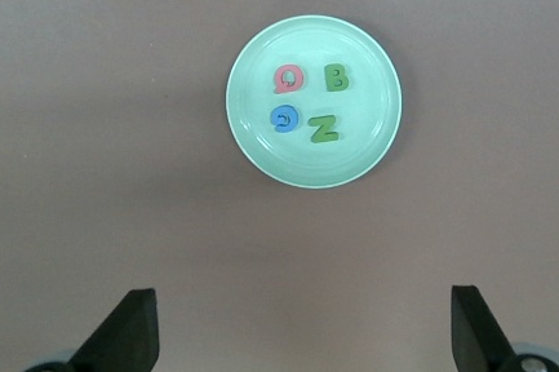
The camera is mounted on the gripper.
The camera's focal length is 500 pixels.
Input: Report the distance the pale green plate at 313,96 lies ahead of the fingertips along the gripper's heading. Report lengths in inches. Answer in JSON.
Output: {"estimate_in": 16.7}
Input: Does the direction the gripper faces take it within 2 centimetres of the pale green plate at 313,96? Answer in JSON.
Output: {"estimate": false}
